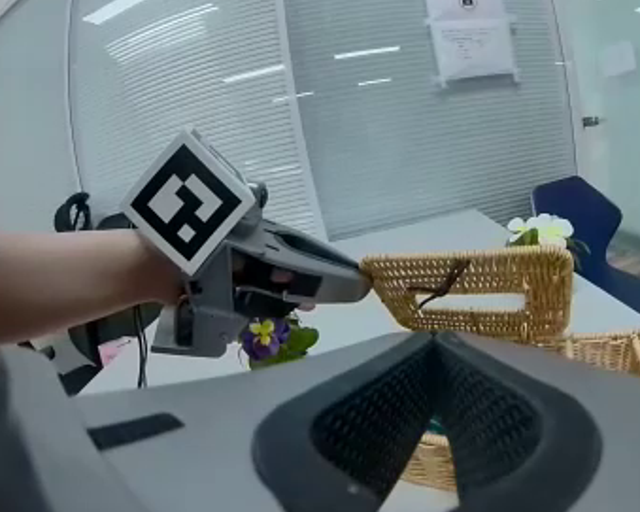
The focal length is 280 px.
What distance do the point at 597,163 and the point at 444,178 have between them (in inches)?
63.06

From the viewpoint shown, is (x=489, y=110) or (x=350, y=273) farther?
(x=489, y=110)

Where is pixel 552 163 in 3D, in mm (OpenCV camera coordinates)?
(901, -346, 830)

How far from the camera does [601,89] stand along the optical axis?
1.051 m

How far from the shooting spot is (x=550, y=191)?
0.748m

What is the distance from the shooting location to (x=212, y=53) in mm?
940

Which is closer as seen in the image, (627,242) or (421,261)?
(421,261)

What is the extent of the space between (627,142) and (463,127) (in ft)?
4.805

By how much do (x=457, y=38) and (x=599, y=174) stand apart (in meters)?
1.682

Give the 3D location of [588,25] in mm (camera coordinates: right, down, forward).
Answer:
(1671, -1531, 914)

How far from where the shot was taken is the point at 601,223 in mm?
705

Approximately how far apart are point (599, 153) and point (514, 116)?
4.411ft

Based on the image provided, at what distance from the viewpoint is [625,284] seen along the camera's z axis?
25.34 inches

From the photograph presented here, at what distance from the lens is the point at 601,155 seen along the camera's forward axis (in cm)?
127.0

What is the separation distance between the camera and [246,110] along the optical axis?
986 millimetres

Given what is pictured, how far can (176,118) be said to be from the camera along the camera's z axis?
3.429ft

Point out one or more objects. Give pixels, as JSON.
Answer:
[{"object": "lid", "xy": [474, 291]}]

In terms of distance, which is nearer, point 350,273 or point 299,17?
point 350,273
